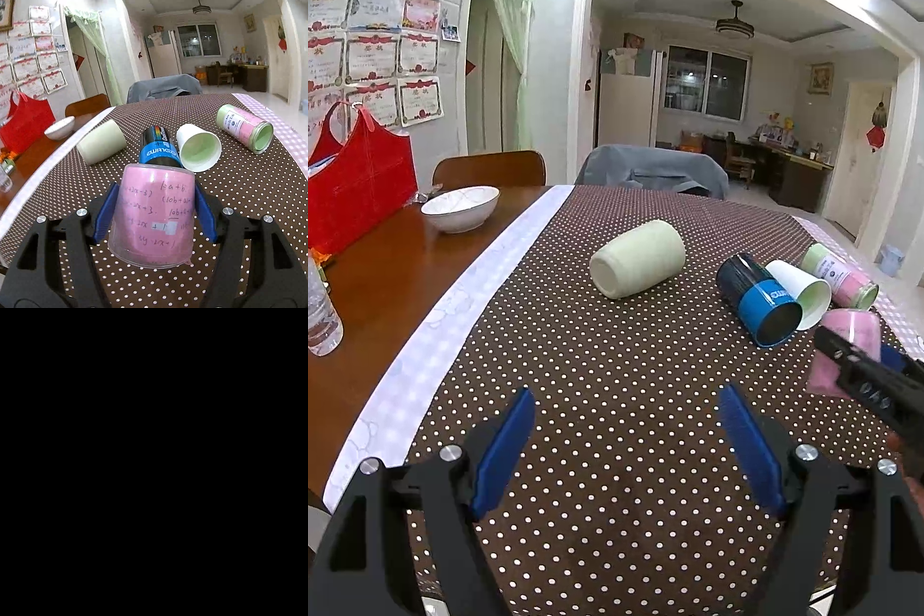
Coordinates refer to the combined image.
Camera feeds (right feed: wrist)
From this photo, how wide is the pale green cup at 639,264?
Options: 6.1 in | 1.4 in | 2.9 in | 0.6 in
2.9 in
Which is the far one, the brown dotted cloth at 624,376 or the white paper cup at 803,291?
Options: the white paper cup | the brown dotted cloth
the white paper cup
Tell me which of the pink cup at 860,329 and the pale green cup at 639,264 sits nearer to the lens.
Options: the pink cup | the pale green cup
the pink cup
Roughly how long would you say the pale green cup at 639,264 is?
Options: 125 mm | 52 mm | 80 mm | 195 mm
125 mm
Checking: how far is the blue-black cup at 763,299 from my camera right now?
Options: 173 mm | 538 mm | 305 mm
305 mm
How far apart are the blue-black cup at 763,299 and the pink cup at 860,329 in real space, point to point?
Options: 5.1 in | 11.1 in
5.1 in
